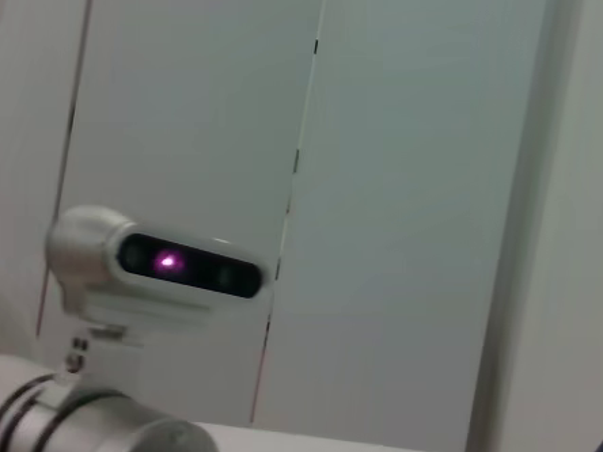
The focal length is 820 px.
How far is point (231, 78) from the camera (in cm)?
123.2
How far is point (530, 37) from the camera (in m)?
1.24
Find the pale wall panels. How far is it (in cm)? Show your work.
Pixel: (410, 98)
Edges: (308, 106), (518, 142)
Size in pixels = √((518 − 308)² + (142 − 106)²) = 213 px
Actual size ≈ 32.4 cm
Distance from the camera = focal length × actual size ÷ size in pixels = 820 × 32.4 ÷ 213 = 124.7 cm
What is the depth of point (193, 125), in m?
1.24
